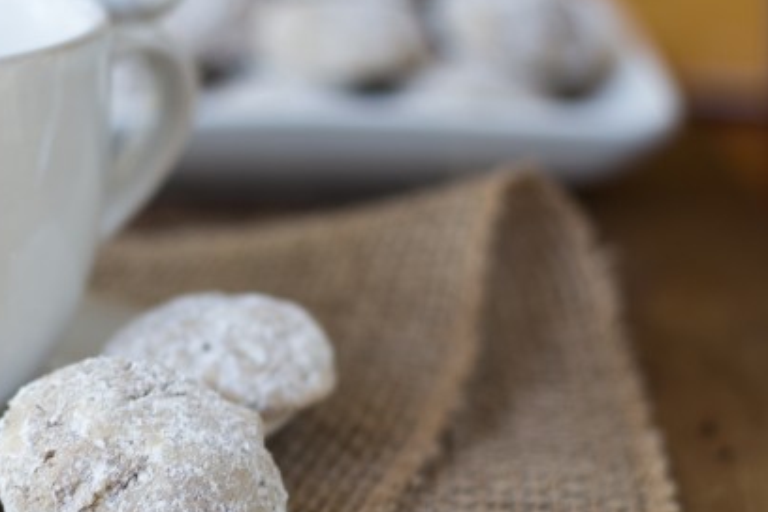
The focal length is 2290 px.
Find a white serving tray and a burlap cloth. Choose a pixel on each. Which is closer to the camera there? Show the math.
White serving tray: at (433, 138), depth ≈ 56.9 cm
Burlap cloth: at (369, 473), depth ≈ 41.3 cm
Depths: 41.3 < 56.9
Answer: burlap cloth
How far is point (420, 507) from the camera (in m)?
0.40
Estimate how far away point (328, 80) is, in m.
0.58
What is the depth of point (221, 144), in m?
0.57
